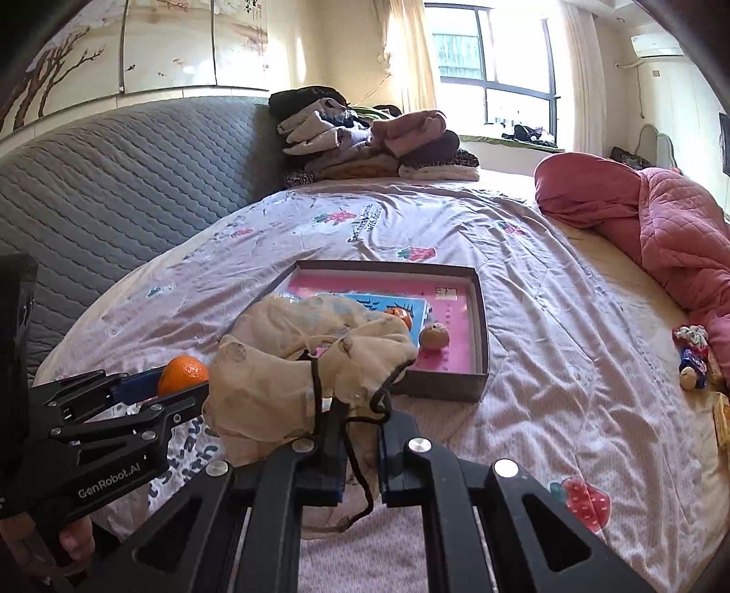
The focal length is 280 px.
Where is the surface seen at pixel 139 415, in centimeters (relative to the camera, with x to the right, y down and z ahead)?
(-10.9, 4.7, 9.9)

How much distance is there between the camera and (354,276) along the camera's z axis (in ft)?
1.525

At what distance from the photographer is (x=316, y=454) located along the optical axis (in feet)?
0.254

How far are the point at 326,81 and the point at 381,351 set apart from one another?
3.165 m

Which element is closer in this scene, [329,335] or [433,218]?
[329,335]

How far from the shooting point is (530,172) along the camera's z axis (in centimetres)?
222.1

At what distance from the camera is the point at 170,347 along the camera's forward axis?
0.358 m

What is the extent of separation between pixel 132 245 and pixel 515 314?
0.974 meters

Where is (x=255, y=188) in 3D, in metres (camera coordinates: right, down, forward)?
(-0.504, -0.619, 1.154)

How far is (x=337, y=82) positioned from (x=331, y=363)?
3.139m

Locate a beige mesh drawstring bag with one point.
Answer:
(301, 365)

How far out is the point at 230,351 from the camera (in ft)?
0.335

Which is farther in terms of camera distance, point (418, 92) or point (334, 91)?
point (418, 92)

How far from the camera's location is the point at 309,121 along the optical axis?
114.3 centimetres

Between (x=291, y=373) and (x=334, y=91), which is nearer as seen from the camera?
(x=291, y=373)

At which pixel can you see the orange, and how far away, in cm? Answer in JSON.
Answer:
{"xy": [183, 374], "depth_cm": 14.5}

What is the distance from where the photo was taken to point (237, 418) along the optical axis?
95 mm

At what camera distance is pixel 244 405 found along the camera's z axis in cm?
9.4
